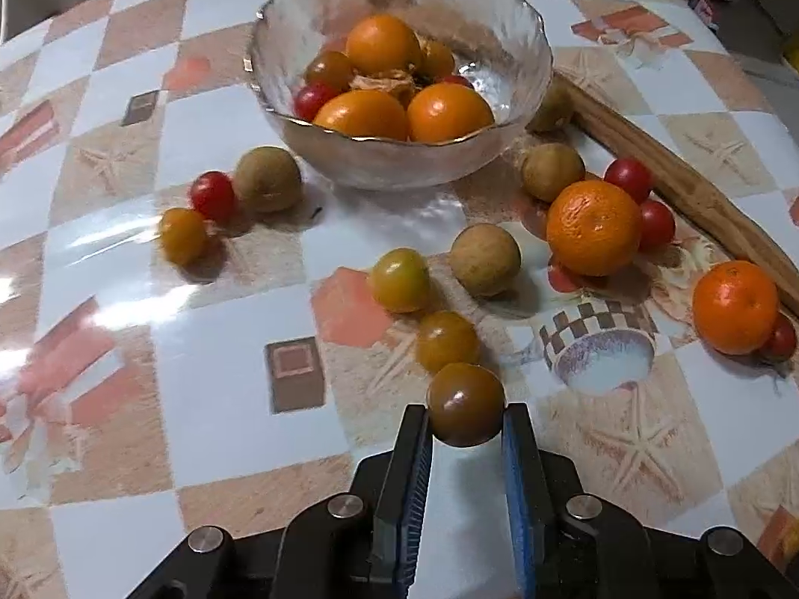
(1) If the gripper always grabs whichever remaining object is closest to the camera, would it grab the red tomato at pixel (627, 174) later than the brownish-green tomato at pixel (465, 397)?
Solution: yes
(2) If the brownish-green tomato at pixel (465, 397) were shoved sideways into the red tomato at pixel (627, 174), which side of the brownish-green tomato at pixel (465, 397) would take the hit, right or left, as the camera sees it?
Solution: right
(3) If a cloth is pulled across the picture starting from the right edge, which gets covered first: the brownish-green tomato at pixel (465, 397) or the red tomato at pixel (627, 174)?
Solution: the red tomato
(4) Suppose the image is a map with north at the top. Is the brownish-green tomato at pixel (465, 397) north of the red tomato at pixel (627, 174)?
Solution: no
